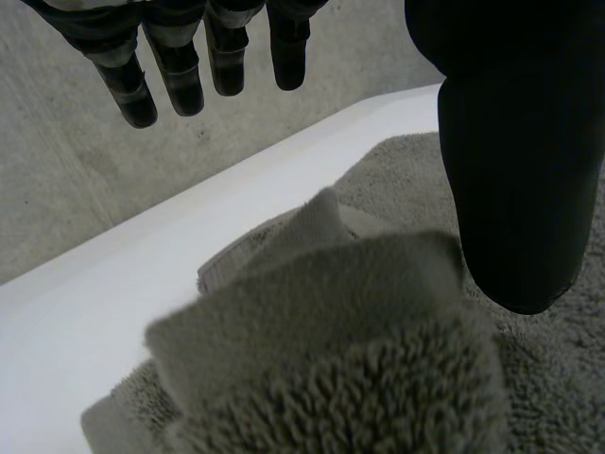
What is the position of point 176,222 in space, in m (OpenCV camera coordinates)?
(-0.187, -0.011, 0.546)

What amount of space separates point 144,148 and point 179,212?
132 millimetres

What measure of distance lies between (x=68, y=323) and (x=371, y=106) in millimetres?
715

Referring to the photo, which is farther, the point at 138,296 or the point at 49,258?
the point at 49,258

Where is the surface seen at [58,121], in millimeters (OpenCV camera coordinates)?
(-354, -157, 531)

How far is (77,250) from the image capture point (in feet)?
1.75

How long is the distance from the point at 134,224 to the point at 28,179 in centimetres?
15.1

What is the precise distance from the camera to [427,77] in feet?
3.51

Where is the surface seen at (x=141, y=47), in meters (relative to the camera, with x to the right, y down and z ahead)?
(-0.257, -0.290, 0.585)

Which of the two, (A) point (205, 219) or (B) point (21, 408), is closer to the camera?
(B) point (21, 408)

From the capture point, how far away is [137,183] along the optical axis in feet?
2.00

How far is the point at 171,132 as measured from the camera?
0.64 m

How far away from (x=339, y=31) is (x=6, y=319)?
81.4 cm

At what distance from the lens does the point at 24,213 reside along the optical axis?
0.52 m

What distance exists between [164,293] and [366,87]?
74.4cm

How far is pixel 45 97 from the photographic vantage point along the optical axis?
0.52m

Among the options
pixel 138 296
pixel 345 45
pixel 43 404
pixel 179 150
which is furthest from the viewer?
pixel 345 45

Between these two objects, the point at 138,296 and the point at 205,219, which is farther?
the point at 205,219

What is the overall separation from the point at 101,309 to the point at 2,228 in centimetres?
25.2

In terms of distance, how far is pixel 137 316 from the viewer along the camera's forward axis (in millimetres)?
358

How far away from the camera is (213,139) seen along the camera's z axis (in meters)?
0.69

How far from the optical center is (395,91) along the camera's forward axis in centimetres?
98.8

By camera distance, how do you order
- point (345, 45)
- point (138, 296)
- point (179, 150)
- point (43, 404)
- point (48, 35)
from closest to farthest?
point (43, 404), point (138, 296), point (48, 35), point (179, 150), point (345, 45)
